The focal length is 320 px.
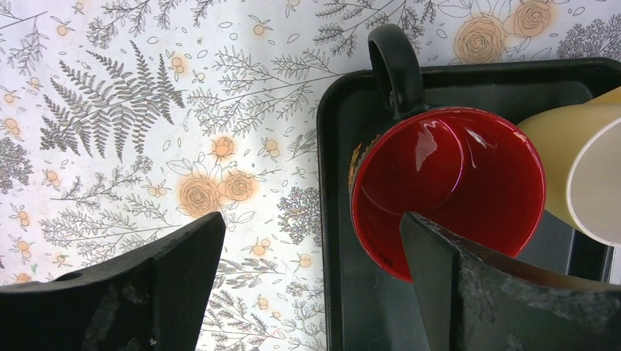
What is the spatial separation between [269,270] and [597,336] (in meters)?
0.29

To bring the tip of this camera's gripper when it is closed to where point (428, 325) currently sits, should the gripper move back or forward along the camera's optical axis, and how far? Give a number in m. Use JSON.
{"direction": "back", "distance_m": 0.033}

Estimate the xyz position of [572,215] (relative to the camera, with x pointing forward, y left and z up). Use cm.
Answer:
(17.6, -14.5, -2.0)

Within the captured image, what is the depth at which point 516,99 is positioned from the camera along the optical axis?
26.0 centimetres

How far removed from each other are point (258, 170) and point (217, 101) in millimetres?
71

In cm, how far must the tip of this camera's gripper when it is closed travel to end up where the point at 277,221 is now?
16.2

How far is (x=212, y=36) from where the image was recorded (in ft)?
0.88

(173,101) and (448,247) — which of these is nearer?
(448,247)

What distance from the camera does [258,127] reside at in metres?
0.28

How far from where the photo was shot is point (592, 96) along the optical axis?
25.2 centimetres

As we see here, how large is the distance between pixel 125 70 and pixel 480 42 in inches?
11.96

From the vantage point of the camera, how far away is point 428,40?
0.835 feet

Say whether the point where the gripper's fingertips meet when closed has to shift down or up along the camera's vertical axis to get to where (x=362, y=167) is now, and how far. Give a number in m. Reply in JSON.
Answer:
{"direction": "up", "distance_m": 0.024}

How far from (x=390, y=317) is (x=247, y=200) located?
7.40 inches

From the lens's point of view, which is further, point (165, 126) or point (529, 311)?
point (165, 126)

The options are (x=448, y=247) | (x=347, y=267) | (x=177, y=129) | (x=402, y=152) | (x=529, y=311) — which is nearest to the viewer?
(x=529, y=311)

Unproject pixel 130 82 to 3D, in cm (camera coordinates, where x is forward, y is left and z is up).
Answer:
(28.4, 16.5, 8.8)

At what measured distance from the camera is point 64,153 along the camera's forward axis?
30.8 centimetres

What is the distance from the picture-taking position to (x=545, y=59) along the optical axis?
0.821 ft

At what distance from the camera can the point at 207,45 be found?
27.0 cm

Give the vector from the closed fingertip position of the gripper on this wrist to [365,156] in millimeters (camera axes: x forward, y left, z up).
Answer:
(21, -29, 30)

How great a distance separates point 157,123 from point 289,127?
0.12 meters

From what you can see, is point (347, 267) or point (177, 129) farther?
point (347, 267)

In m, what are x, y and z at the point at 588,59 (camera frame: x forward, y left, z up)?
(0.228, -0.200, 0.087)

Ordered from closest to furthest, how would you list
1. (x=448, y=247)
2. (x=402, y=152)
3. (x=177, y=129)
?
(x=448, y=247) < (x=402, y=152) < (x=177, y=129)

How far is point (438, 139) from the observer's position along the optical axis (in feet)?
0.86

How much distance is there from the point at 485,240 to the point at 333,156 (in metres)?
0.14
